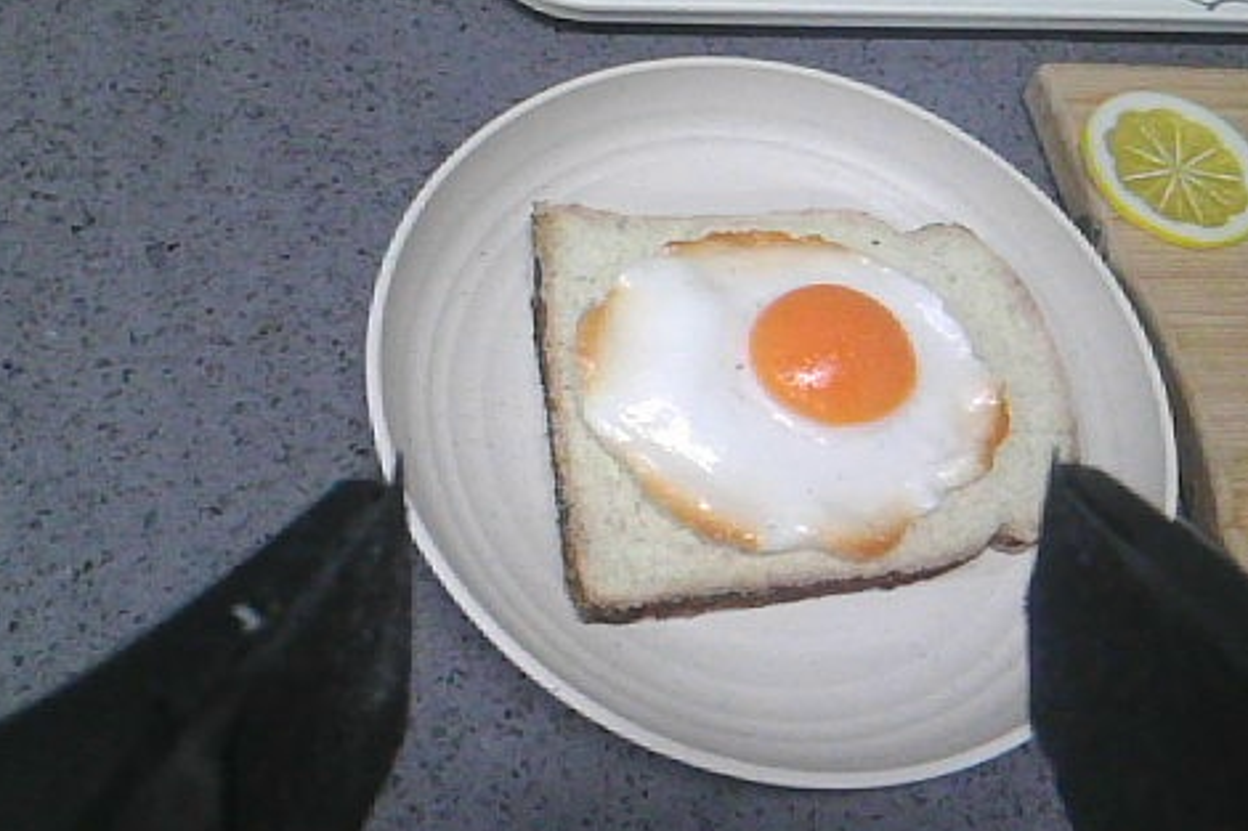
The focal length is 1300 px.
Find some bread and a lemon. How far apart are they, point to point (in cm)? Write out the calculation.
Bread: at (635, 561), depth ≈ 28.6 cm
Lemon: at (1177, 171), depth ≈ 39.8 cm
Offset across the image ≈ 18.3 cm
Depth offset = 39.8 - 28.6 = 11.2 cm
Total distance = √(offset across the image² + depth offset²) = √(18.3² + 11.2²) = 21.5 cm
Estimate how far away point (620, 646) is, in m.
0.29
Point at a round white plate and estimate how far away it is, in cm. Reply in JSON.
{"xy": [901, 683], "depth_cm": 29.7}
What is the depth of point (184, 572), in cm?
28.1
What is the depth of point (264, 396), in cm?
30.8
